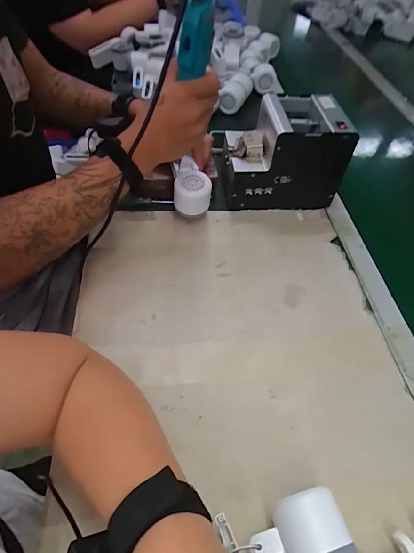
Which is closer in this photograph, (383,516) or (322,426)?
(383,516)

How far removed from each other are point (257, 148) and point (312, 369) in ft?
1.113

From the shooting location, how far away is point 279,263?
52.8cm

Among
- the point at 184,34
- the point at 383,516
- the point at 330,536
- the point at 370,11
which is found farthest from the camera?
the point at 370,11

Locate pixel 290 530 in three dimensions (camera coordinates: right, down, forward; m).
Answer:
(0.069, 0.211, 0.284)

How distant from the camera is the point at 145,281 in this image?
19.03 inches

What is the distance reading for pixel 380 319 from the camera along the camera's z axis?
473mm

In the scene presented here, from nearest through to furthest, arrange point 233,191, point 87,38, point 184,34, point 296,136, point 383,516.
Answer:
point 383,516 < point 184,34 < point 296,136 < point 233,191 < point 87,38

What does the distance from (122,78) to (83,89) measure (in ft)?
0.844

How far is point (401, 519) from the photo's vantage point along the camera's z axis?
32.8 cm

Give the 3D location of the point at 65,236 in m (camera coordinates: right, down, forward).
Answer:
(-0.168, -0.048, 0.406)

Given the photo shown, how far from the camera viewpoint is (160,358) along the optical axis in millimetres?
417

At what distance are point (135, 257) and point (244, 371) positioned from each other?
0.227 m

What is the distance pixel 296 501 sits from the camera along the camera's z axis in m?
0.295

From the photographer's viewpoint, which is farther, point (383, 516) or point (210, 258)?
point (210, 258)

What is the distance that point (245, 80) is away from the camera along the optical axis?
2.569 ft

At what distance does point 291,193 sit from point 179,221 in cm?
19.2

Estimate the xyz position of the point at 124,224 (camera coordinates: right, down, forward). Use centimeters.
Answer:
(-13.0, -8.2, 54.0)

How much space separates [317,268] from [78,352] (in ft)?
1.207

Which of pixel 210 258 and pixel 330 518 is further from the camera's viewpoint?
pixel 210 258

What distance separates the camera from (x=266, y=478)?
1.156 ft

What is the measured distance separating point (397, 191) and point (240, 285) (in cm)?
114.0

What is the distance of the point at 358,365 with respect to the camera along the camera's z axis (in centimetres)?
42.8
